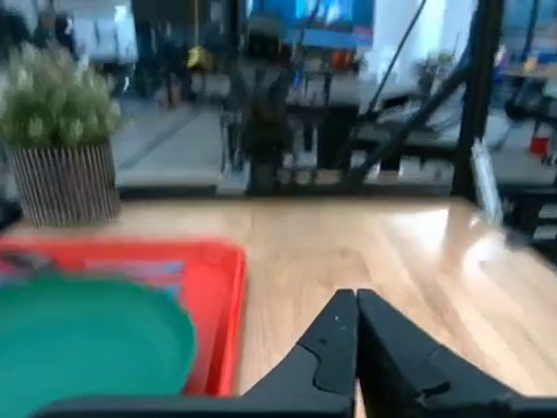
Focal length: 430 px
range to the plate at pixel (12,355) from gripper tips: 0.35 m
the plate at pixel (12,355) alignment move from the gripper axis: 0.26 m to the left, then 0.15 m down
